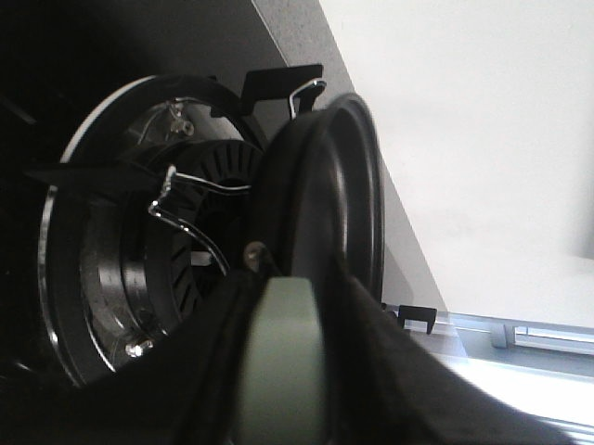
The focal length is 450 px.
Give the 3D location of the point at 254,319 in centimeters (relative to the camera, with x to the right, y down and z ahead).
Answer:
(-0.9, 2.4, 9.3)

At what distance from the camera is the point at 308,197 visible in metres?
0.209

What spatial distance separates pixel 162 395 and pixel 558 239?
76.4 centimetres

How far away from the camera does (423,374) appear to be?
0.239 ft

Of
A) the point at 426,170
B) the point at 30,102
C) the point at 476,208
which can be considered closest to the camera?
the point at 30,102

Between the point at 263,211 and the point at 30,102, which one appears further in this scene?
the point at 30,102

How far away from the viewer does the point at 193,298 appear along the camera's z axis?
0.217 metres

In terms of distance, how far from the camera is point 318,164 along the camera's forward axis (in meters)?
0.223

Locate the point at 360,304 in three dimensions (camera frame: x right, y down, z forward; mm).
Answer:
(13, 22, 96)

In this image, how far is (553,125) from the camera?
487 millimetres

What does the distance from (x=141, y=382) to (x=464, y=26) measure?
1.373ft

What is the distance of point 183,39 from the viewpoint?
26.1 centimetres

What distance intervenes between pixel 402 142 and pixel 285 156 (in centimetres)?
44.4

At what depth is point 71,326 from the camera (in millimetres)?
186

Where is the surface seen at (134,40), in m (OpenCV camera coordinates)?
(-0.082, -0.081, 0.229)

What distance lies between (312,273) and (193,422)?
0.142 meters

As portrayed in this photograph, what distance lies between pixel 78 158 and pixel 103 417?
149 mm

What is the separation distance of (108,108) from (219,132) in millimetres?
78

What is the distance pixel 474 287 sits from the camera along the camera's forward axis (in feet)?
3.222

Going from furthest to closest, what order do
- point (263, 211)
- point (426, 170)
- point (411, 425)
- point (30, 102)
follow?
point (426, 170) → point (30, 102) → point (263, 211) → point (411, 425)

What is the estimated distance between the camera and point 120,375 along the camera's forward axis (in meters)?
0.069

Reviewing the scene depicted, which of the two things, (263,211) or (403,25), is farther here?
(403,25)

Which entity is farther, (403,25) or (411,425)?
(403,25)
